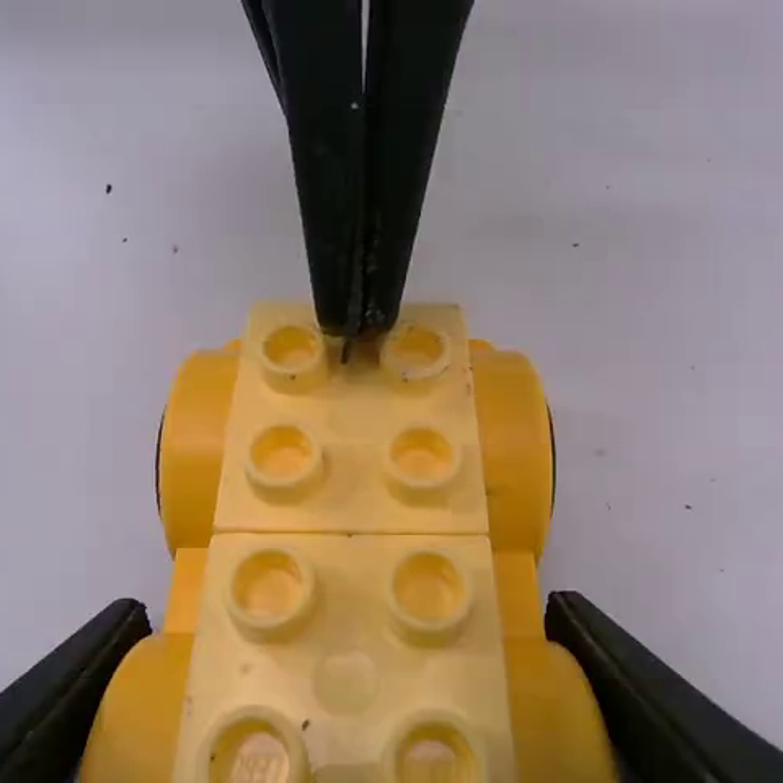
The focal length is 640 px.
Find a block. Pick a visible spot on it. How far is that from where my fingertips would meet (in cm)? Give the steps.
Where the fingertips would meet: at (354, 633), depth ≈ 9.5 cm
Block: at (349, 651), depth ≈ 6.6 cm
Forward = object depth - fingertip depth = 6.6 - 9.5 = -2.9 cm
Right of the fingertips ≈ -0.1 cm
Down from the fingertips ≈ -0.9 cm
Distance = √(forward² + right² + down²) = √((-2.9)² + (-0.1)² + (-0.9)²) = 3.0 cm
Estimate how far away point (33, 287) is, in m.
0.155
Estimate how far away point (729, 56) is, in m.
0.213
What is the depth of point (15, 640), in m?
0.105
